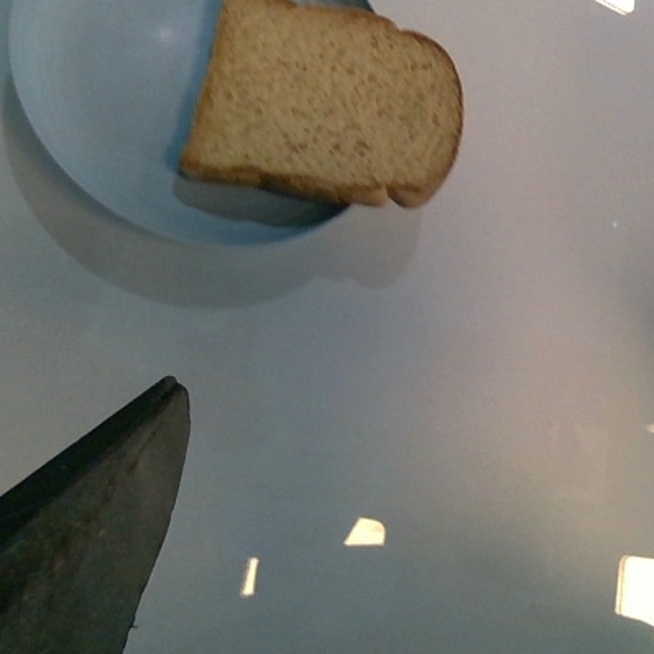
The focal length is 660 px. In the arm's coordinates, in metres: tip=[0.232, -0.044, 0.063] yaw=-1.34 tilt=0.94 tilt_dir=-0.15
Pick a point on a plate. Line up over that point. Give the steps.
Plate: pixel (102, 69)
Going straight down, the gripper lands at: (171, 455)
Offset right in the picture ~ -0.058 m
Offset up in the picture ~ 0.186 m
Picture right, in the arm's axes = (cos(yaw), sin(yaw)) = (cos(-1.34), sin(-1.34)) = (0.229, -0.973)
Picture up, in the arm's axes = (-sin(yaw), cos(yaw)) = (0.973, 0.229)
Move = offset right * picture right + offset up * picture up = -0.058 * (0.229, -0.973) + 0.186 * (0.973, 0.229) = (0.168, 0.099) m
New position = tip + move = (0.232, -0.044) + (0.168, 0.099) = (0.400, 0.055) m
Distance to move = sqrt(0.168**2 + 0.099**2) = 0.195 m
Lined up to begin with (within 0.02 m)? 0.195 >= 0.02, so no
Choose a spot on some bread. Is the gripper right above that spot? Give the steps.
Bread: pixel (326, 101)
Going straight down, the gripper lands at: (171, 455)
Offset right in the picture ~ 0.050 m
Offset up in the picture ~ 0.181 m
Picture right, in the arm's axes = (cos(yaw), sin(yaw)) = (cos(-1.34), sin(-1.34)) = (0.229, -0.973)
Picture up, in the arm's axes = (-sin(yaw), cos(yaw)) = (0.973, 0.229)
Move = offset right * picture right + offset up * picture up = 0.050 * (0.229, -0.973) + 0.181 * (0.973, 0.229) = (0.188, -0.007) m
New position = tip + move = (0.232, -0.044) + (0.188, -0.007) = (0.420, -0.051) m
Distance to move = sqrt(0.188**2 + (-0.007)**2) = 0.188 m
Lined up (within 0.02 m)? 0.188 >= 0.02, so no
